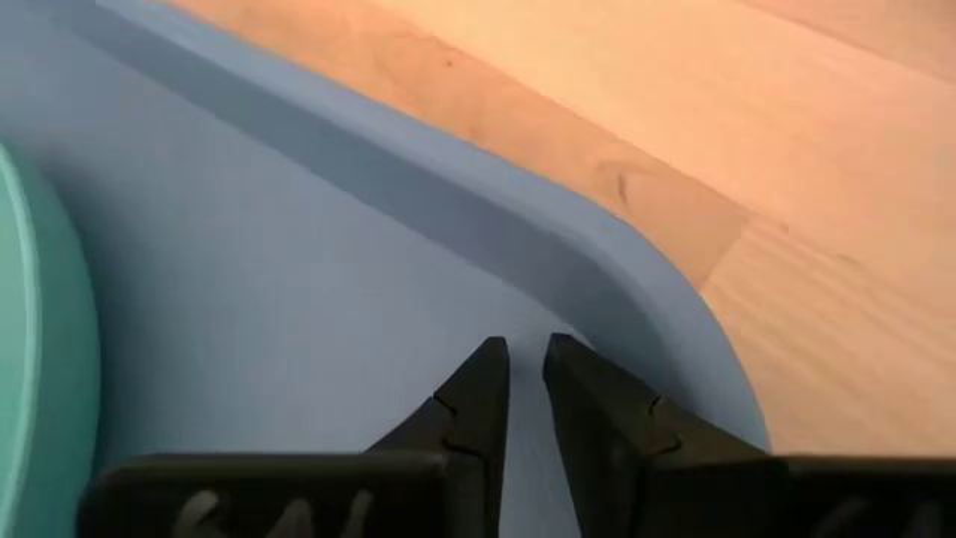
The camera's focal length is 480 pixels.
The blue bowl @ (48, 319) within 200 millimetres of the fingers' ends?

yes

